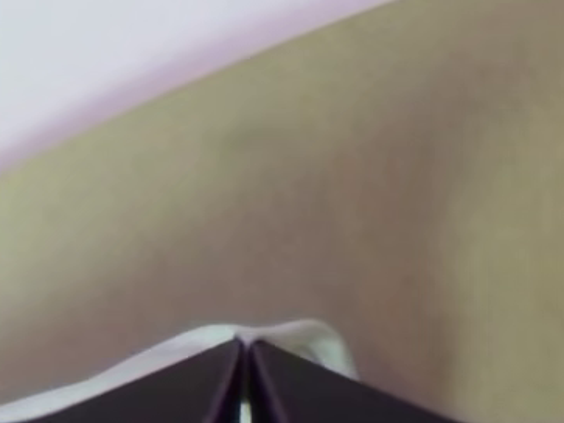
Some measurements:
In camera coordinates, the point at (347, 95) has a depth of 0.215 m.
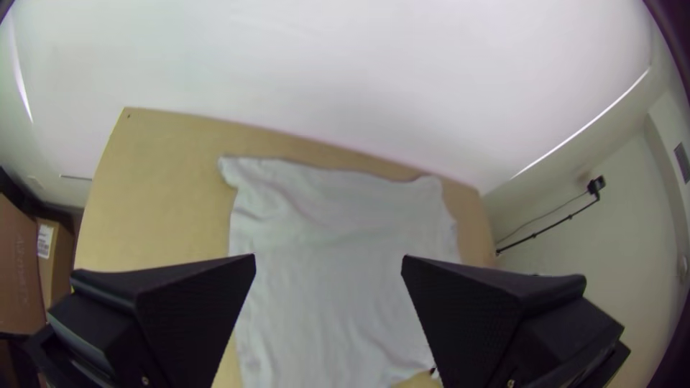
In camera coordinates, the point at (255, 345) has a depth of 0.332 m.
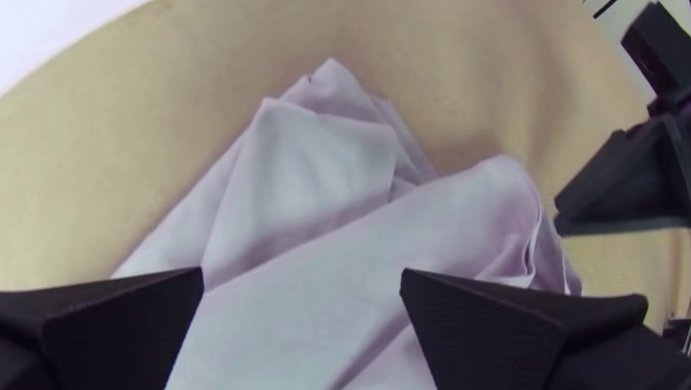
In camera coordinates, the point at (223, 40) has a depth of 0.205 m.
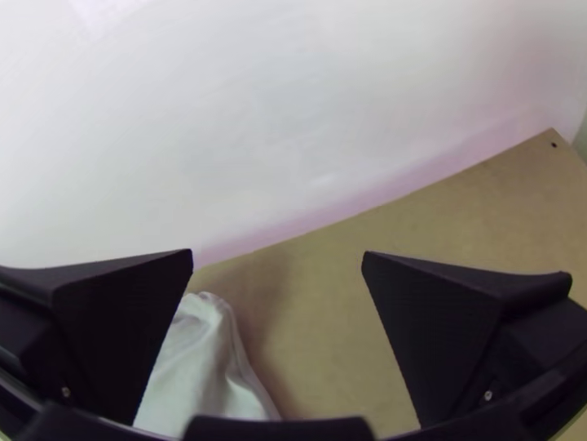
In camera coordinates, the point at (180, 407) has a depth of 0.164 m.
